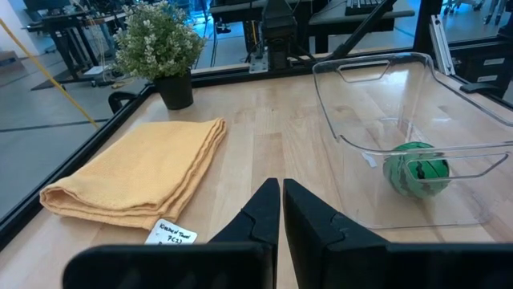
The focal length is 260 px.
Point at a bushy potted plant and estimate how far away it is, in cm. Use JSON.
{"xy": [161, 44], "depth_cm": 48.3}
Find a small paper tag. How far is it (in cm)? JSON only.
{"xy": [166, 234], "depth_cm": 29.3}
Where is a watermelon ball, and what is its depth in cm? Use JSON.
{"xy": [430, 168], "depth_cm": 26.5}
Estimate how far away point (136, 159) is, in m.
0.406
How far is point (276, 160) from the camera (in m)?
0.387
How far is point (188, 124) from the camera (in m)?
0.484
